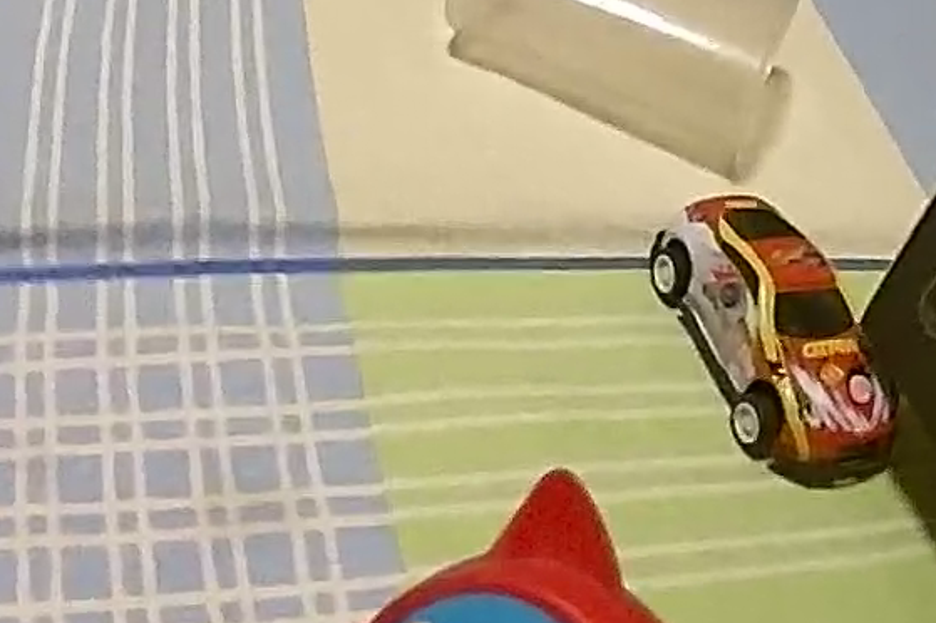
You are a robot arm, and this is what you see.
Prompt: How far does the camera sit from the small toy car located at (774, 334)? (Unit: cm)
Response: Roughly 22.6 centimetres

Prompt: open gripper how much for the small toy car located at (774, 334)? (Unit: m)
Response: Roughly 0.030 metres

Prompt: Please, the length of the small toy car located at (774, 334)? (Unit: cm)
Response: Roughly 6.4 centimetres

